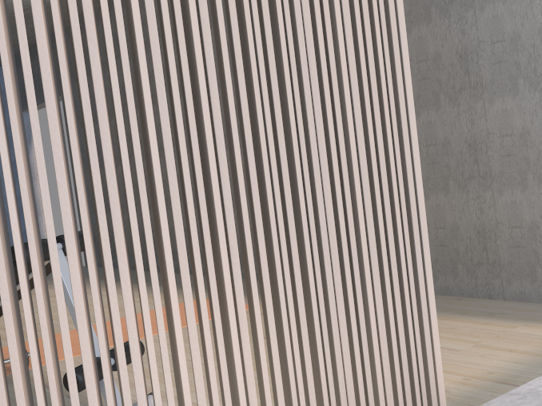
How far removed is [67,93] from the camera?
45.0 inches

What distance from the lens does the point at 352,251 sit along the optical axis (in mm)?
1540

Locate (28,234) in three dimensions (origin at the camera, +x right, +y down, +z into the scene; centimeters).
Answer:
(-38, 5, 109)

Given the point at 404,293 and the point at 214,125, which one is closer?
the point at 214,125

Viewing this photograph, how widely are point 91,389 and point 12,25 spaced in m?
7.22

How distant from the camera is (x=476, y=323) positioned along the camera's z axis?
11.8 ft

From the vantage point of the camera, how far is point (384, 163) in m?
1.61

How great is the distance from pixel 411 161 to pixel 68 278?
149 cm

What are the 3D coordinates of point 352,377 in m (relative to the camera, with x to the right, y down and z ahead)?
(0.17, 0.37, 1.52)

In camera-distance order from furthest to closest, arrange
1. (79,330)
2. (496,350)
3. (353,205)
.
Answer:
(496,350) → (353,205) → (79,330)

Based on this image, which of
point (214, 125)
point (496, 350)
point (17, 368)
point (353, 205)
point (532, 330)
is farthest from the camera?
point (532, 330)

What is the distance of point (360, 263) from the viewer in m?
1.57

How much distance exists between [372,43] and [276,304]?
62cm

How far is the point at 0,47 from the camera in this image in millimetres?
1079

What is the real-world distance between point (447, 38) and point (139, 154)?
3.26 meters

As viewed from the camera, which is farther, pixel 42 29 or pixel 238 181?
pixel 238 181

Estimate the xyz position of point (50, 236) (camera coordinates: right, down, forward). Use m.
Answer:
(-0.35, 0.05, 1.12)

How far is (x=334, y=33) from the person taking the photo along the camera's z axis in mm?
1547

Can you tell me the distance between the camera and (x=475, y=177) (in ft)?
13.4

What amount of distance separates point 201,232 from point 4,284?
39 cm

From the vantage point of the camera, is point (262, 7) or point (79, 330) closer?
point (79, 330)

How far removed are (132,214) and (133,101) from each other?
7.7 inches

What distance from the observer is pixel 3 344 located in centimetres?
439
